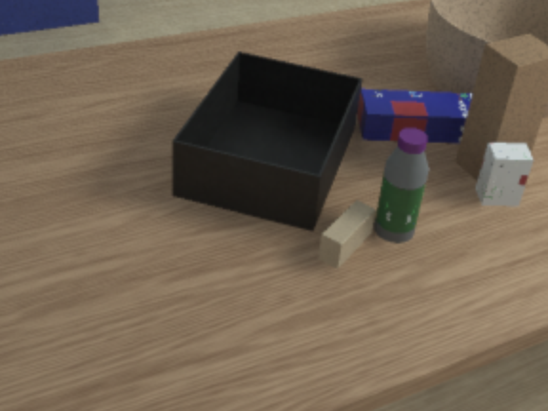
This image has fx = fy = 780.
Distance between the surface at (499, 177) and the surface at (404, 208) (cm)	14.6 centimeters
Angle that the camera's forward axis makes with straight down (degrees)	50°
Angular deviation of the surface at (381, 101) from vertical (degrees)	90°
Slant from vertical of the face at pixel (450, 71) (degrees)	11°
